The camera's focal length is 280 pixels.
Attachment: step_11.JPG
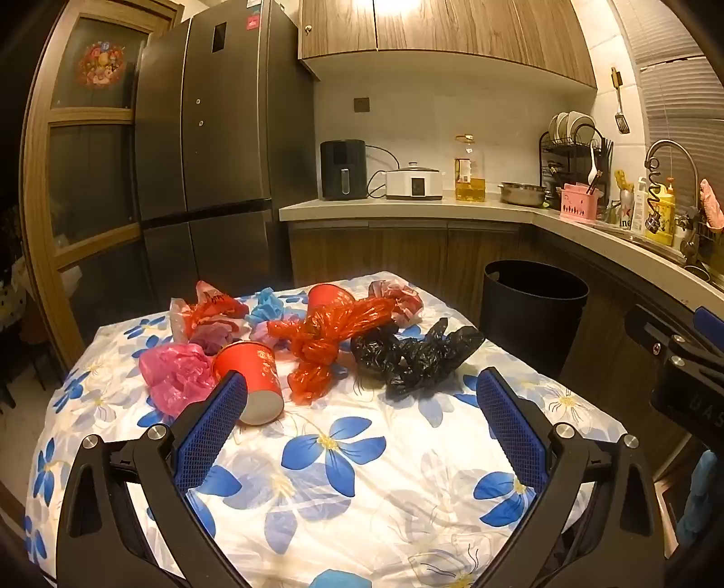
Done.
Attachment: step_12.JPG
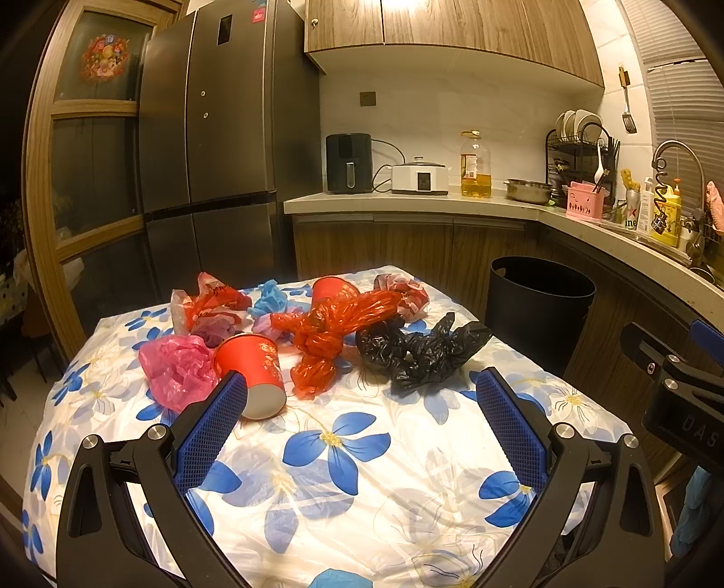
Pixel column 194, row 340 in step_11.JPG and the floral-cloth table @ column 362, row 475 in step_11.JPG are 29cm apart.
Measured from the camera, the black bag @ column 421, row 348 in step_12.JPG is 31cm away.
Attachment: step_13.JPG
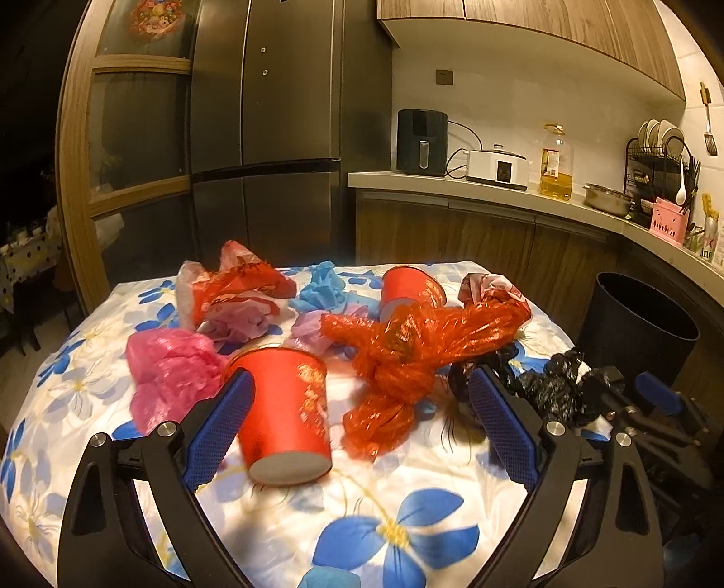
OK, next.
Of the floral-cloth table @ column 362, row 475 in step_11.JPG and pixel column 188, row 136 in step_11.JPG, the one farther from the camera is pixel column 188, row 136 in step_11.JPG.
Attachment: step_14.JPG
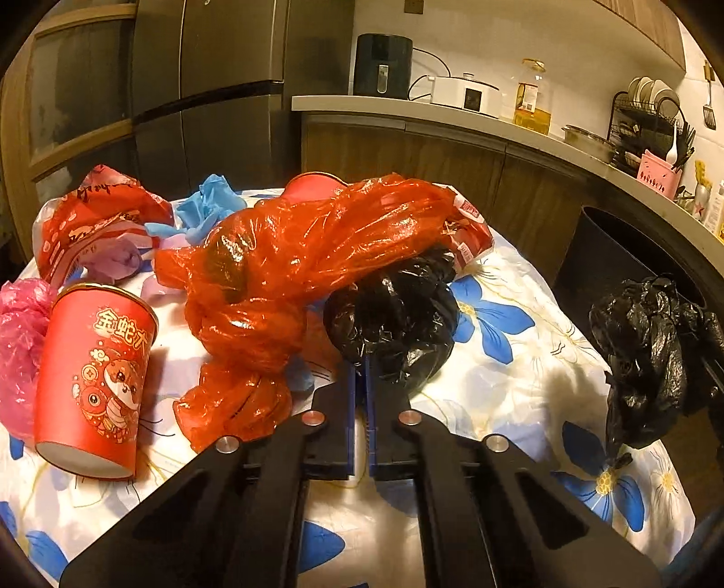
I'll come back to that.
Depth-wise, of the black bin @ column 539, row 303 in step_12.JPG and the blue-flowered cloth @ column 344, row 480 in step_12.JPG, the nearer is the blue-flowered cloth.
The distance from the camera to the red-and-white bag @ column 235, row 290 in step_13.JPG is 24cm.
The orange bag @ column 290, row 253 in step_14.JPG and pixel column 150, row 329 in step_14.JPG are 9cm apart.
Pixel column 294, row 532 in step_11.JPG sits 16cm from the camera.
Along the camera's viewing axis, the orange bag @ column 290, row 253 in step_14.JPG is 10cm out.
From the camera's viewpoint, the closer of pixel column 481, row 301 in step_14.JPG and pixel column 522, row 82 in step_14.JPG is pixel column 481, row 301 in step_14.JPG.
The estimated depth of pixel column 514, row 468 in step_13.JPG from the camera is 6cm.
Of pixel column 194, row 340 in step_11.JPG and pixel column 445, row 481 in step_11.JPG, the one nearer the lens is pixel column 445, row 481 in step_11.JPG.
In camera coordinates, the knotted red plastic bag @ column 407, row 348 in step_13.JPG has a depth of 18cm.
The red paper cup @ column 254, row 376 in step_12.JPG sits 25cm from the camera.
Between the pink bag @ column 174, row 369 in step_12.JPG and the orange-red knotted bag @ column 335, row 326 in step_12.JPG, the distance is 19cm.
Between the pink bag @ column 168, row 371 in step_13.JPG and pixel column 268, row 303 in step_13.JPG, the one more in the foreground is the pink bag @ column 168, row 371 in step_13.JPG.
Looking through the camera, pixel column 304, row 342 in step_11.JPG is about 31cm away.
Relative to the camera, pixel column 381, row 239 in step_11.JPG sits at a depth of 104cm.
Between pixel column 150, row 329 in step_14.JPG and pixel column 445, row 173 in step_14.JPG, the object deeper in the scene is pixel column 445, row 173 in step_14.JPG.
